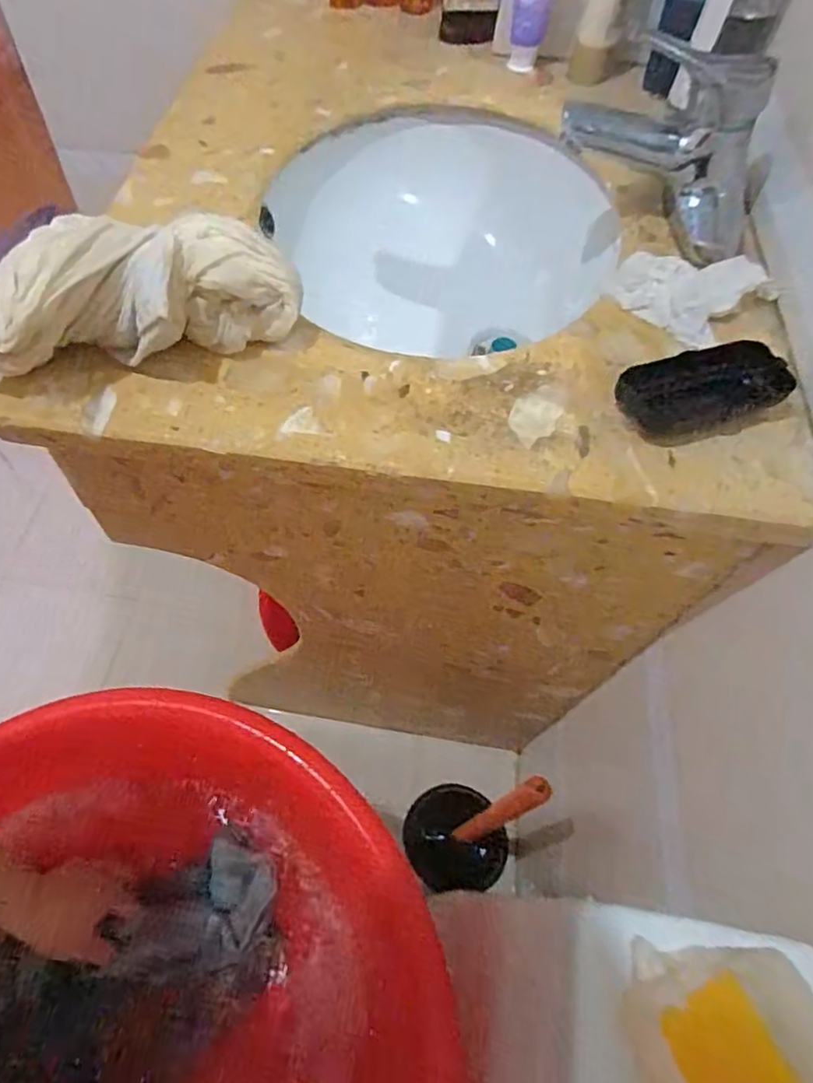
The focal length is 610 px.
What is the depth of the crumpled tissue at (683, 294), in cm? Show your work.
Edge pixels: (608, 290), (777, 296)
Real span ≈ 13.2 cm
Span in the image = √((777 − 608)² + (296 − 290)²) = 169 px
Distance from the camera = focal length × real span / span in the image = 610 × 13.2 / 169 = 47.6 cm
